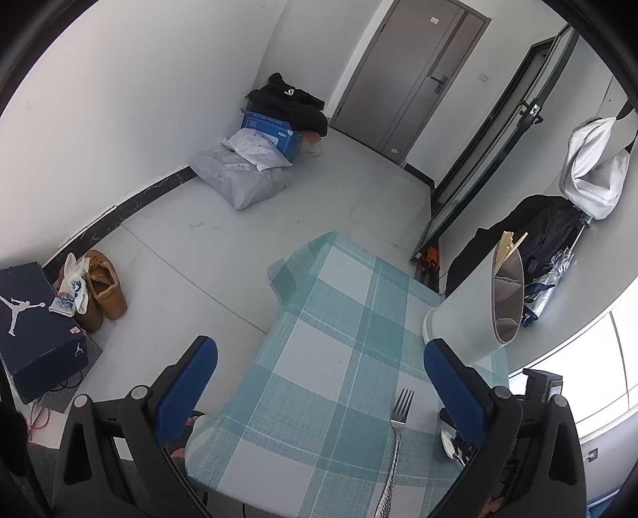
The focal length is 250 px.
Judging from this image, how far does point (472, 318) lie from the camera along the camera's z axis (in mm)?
247

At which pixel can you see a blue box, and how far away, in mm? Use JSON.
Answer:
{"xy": [271, 132], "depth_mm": 1053}

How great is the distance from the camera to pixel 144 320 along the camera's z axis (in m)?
0.545

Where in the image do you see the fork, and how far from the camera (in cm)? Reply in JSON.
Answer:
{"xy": [398, 422], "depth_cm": 22.8}

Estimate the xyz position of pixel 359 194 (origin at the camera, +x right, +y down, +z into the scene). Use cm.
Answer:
(24.7, -47.1, 142.9)

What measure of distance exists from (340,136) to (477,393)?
2450 millimetres

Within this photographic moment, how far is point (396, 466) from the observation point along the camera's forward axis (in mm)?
190

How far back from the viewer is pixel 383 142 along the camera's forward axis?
6.961 feet

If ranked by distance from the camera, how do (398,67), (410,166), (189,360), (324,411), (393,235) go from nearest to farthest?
(189,360) < (324,411) < (393,235) < (398,67) < (410,166)

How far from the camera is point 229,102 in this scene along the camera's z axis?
84.0 centimetres

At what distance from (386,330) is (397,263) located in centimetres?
88.1

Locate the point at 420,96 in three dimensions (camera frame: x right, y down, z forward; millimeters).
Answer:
(932, -1603, 1675)

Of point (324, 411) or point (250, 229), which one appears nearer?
point (324, 411)

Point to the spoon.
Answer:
(450, 446)

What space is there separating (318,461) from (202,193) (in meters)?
1.030

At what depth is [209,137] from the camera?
0.902 meters

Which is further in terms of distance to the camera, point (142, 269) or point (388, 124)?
point (388, 124)

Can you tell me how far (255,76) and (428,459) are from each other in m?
1.368

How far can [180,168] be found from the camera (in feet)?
2.797

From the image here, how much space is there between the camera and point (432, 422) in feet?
0.787

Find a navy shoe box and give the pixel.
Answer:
[36, 314]
